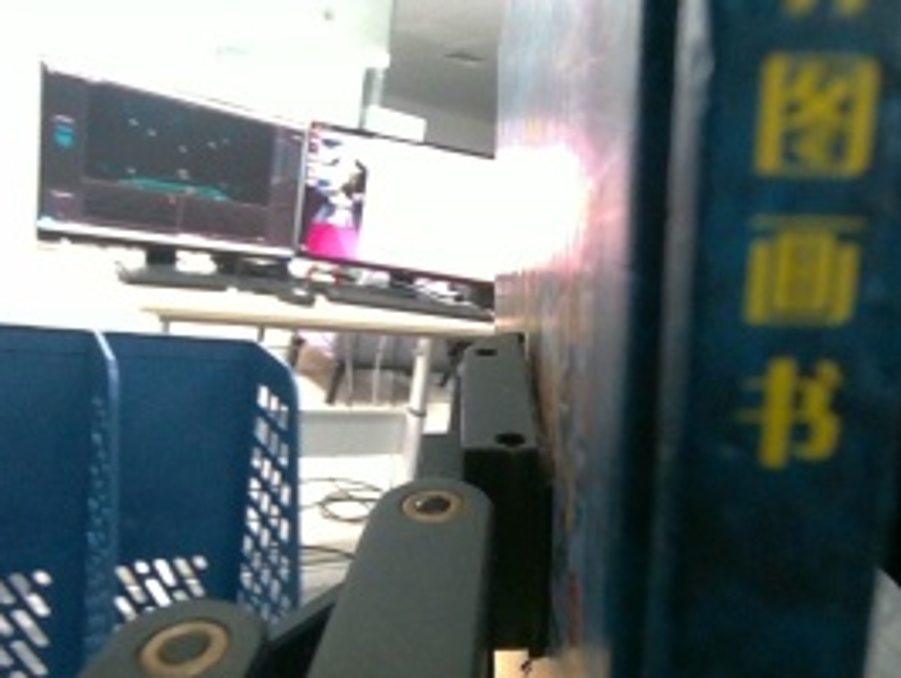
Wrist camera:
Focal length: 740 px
Prompt: Ignoring horizontal offset, is the crate seen at column 45, row 472 down or up from the monitor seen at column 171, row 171 in the frame?
a: down b: up
Response: a

Prompt: Is the monitor broader than 0.8 metres?
a: Yes b: No
Response: b

Prompt: Is the monitor supposed to come closer to the camera or go farther from the camera to get to the crate seen at column 45, row 472?
a: closer b: farther
Response: a

Prompt: In which horizontal direction must the crate seen at column 45, row 472 be translated to be centred in the frame?
a: right b: left
Response: a

